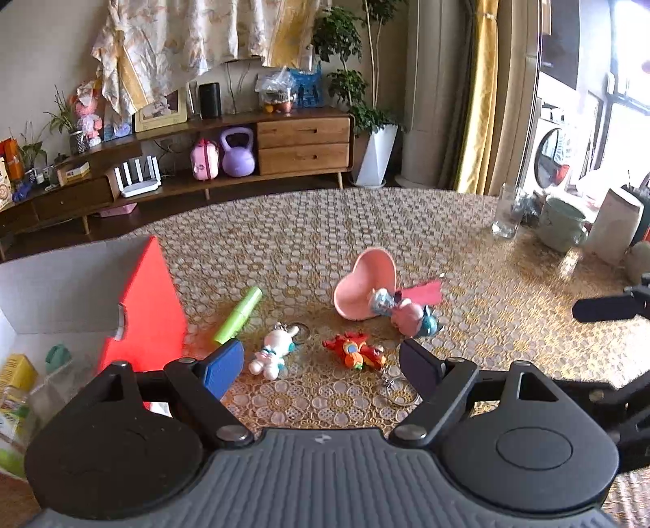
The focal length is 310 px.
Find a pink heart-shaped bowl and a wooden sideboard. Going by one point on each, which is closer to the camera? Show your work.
Pink heart-shaped bowl: pixel (373, 272), depth ≈ 30.1 cm
Wooden sideboard: pixel (315, 140), depth ≈ 151.7 cm
Comparison: 30.1 < 151.7
Answer: pink heart-shaped bowl
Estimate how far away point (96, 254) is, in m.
0.223
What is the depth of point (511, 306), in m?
0.317
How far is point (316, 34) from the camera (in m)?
1.303
